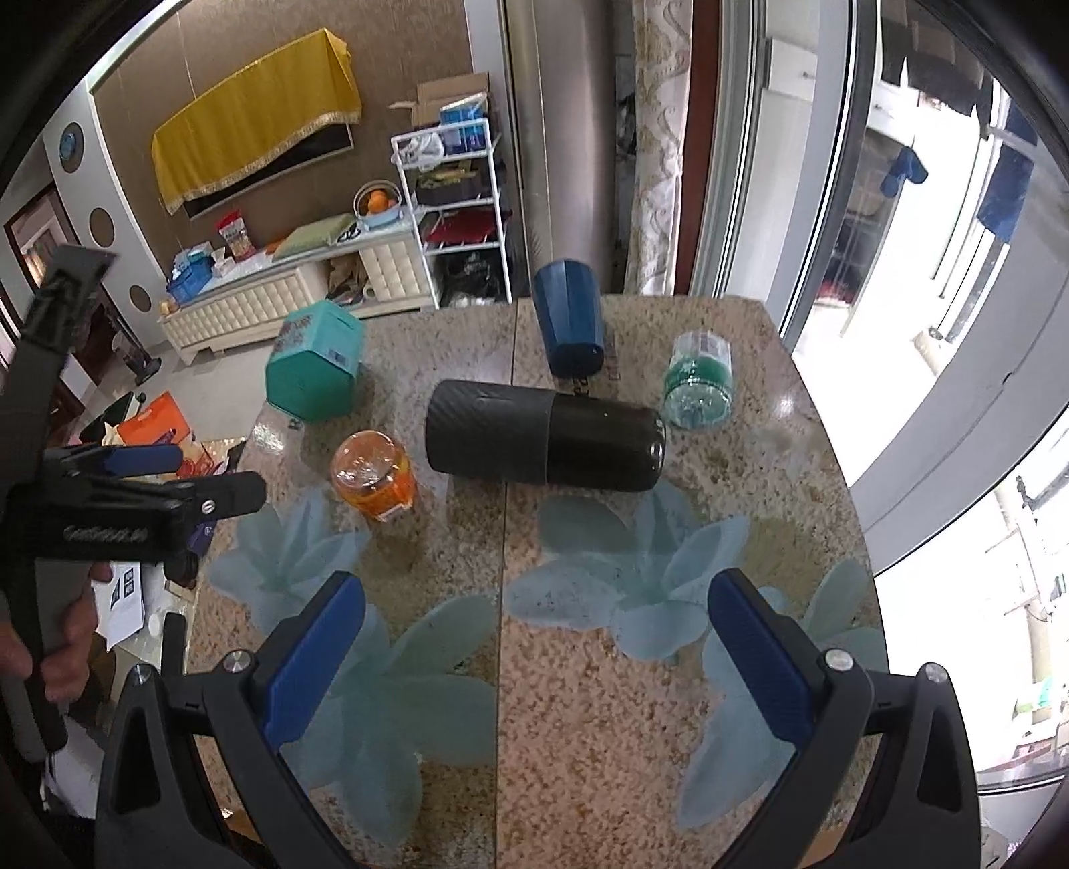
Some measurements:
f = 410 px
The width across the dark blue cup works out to 63 mm.
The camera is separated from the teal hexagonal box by 344 mm.
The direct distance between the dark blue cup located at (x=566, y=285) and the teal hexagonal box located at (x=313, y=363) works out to 263 mm.
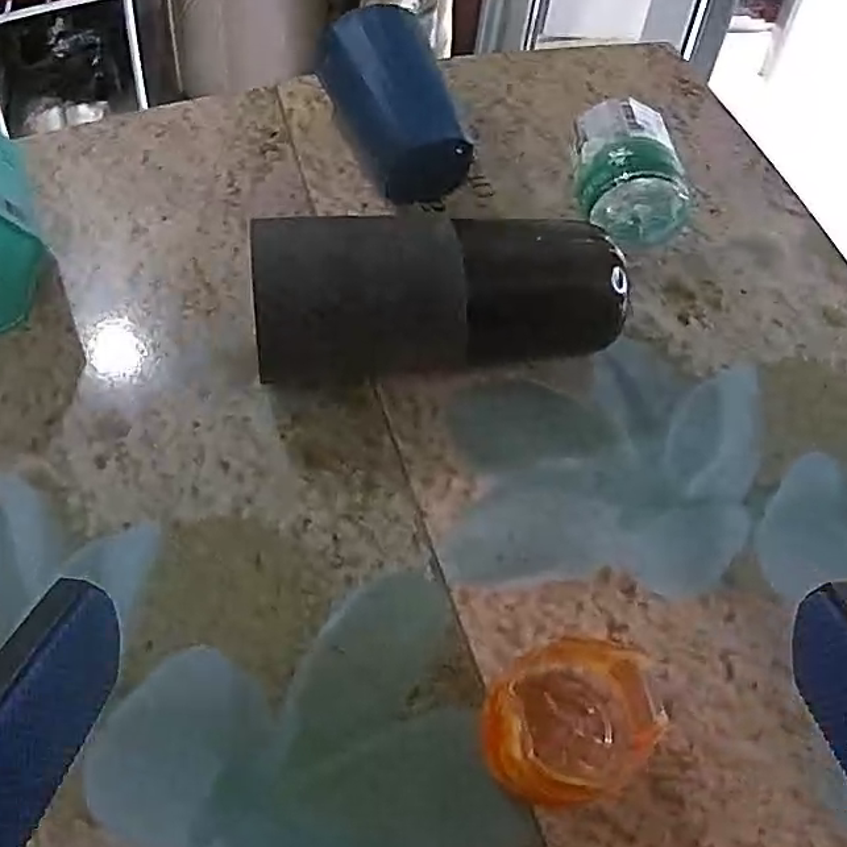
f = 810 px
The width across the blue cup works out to 65 mm.
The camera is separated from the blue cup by 453 mm.
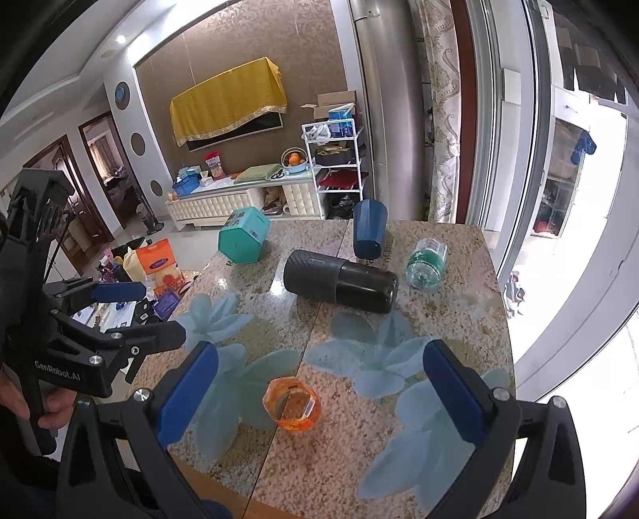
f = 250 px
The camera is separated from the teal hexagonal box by 488 mm.
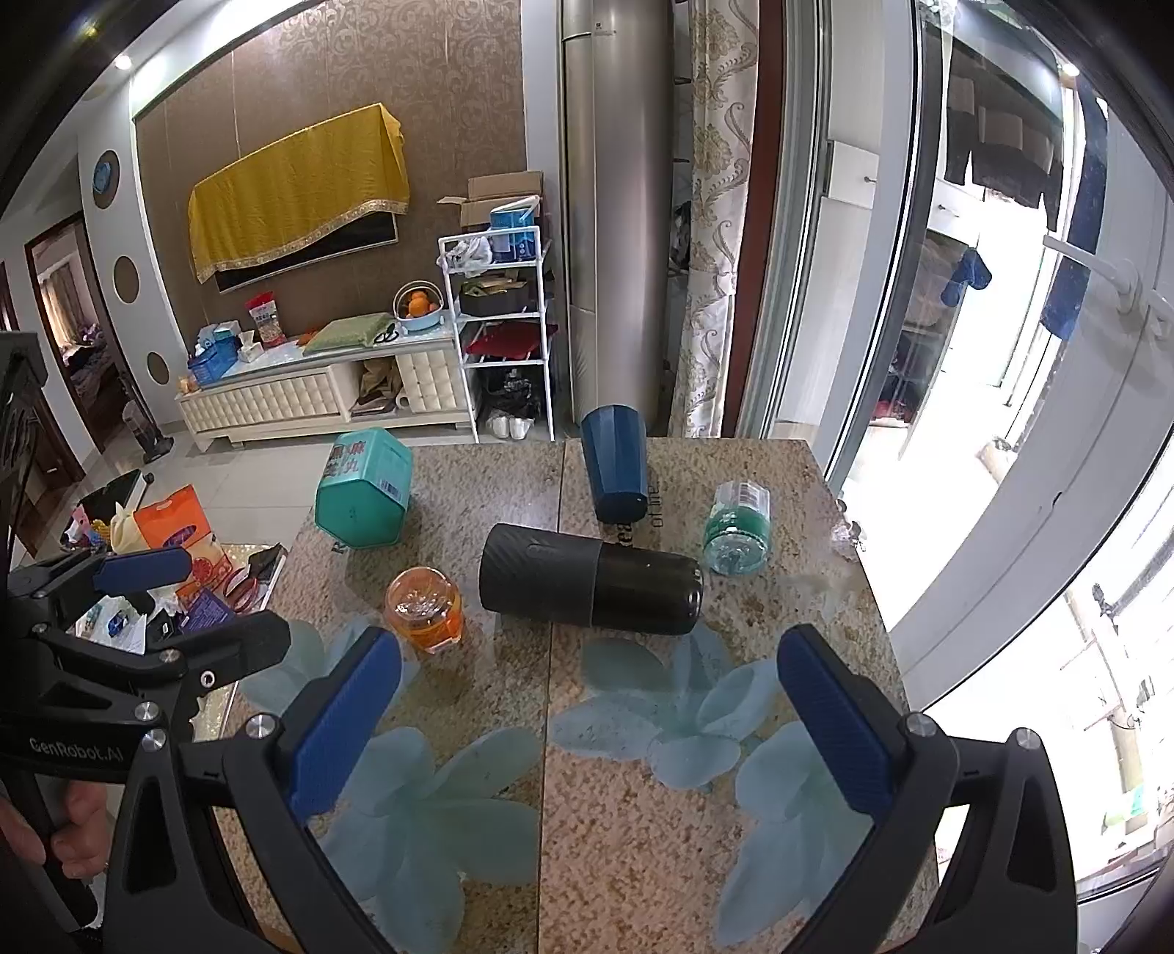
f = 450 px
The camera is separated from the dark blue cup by 478 mm.
